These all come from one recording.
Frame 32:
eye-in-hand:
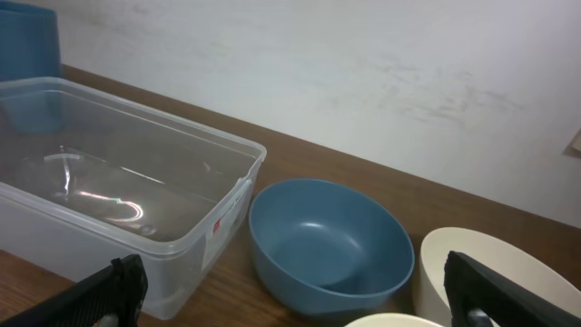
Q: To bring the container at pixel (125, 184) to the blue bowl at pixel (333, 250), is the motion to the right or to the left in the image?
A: Right.
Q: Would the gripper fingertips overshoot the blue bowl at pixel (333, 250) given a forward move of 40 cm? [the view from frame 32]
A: Yes.
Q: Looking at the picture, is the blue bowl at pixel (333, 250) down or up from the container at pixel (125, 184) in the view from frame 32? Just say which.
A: Down.
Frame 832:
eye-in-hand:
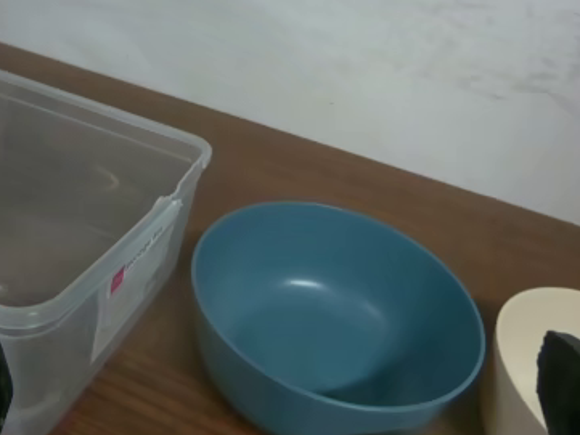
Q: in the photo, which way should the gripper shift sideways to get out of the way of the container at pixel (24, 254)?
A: Right.
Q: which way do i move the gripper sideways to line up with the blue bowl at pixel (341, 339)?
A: Right.
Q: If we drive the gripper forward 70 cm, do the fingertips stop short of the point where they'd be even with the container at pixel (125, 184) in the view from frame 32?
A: No.
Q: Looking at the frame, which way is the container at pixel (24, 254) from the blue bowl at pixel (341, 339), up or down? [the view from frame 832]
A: Up.
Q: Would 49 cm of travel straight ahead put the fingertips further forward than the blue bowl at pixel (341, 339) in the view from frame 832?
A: Yes.
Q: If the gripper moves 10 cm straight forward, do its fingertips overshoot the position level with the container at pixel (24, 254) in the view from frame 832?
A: No.
